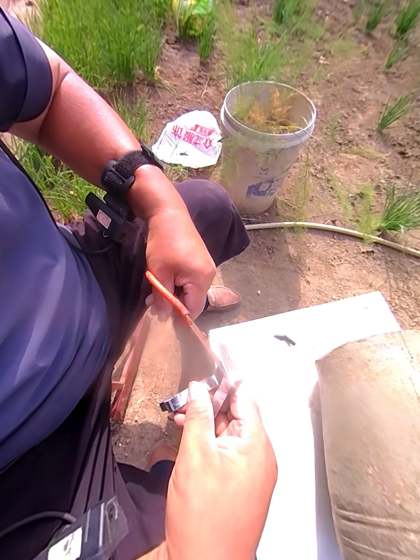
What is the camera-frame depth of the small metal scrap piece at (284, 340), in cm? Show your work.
Opposite edges: (274, 334), (294, 345)
Physical span across the view: about 4.2 cm
Apparent span = sqrt((294 - 274)^2 + (345 - 334)^2) = 23 px
Focal length: about 210 px
Distance from the camera = focal length * physical span / apparent span = 210 * 4.2 / 23 = 38.3 cm
